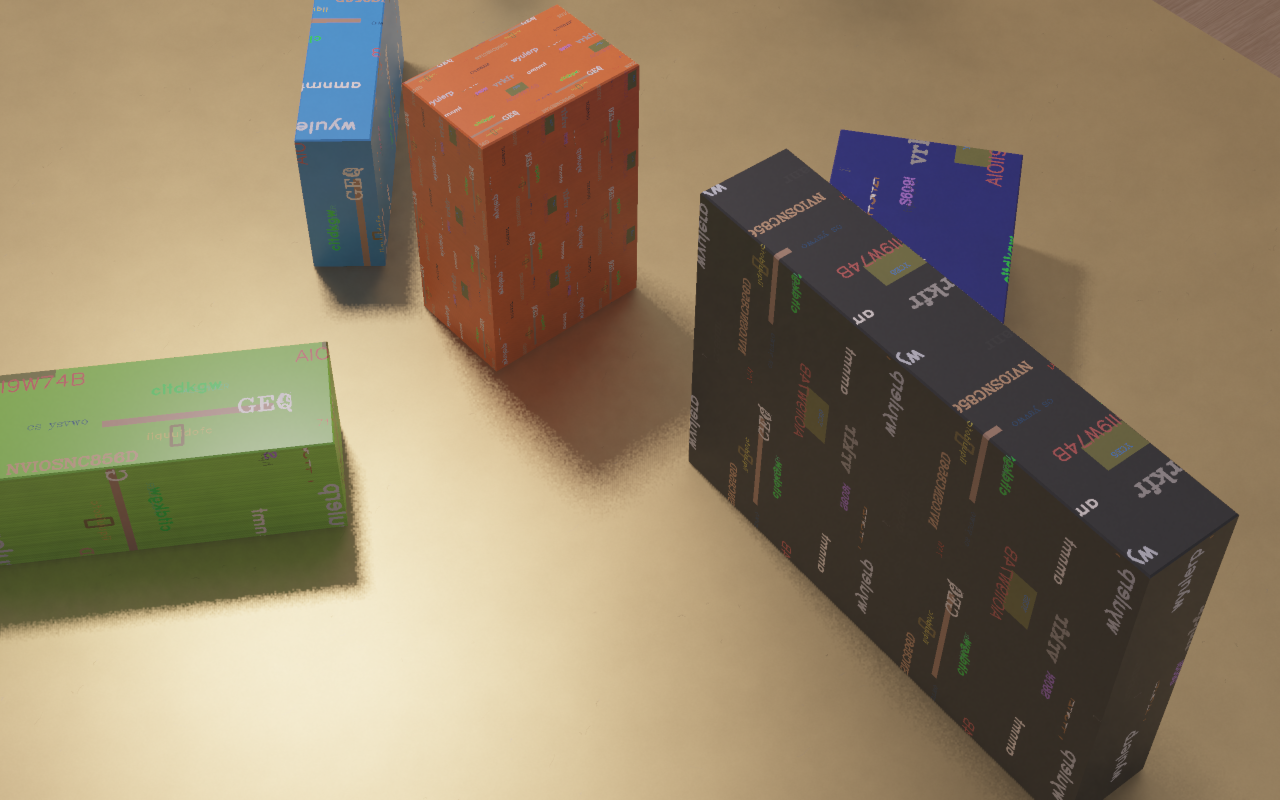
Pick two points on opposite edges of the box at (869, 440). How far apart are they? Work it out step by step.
True span: about 27.4 cm
Opposite edges: (696, 300), (1173, 686)
Apparent span = sqrt((1173 - 696)^2 + (686 - 300)^2) = 614 px
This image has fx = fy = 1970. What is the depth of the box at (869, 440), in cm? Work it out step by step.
Depth = focal length * true span / apparent span = 1970 * 27.4 / 614 = 87.9 cm
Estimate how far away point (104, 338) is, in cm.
106.5
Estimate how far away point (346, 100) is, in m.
1.056
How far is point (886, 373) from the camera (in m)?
0.817
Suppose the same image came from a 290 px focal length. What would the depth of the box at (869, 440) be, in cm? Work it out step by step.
Depth = focal length * true span / apparent span = 290 * 27.4 / 614 = 12.9 cm
